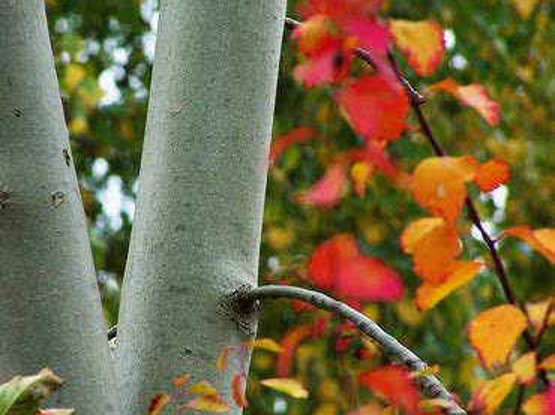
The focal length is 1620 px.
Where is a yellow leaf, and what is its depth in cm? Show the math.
Pixel: (495, 333)
Endpoints: (479, 357), (515, 307)
Apparent size = √((515 − 479)² + (357 − 307)²) = 62 px
Actual size ≈ 3.4 cm
Depth = focal length × actual size ÷ apparent size = 1620 × 3.4 ÷ 62 = 88.8 cm
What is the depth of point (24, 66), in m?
1.062
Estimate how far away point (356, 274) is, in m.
0.776
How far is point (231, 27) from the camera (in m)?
1.135
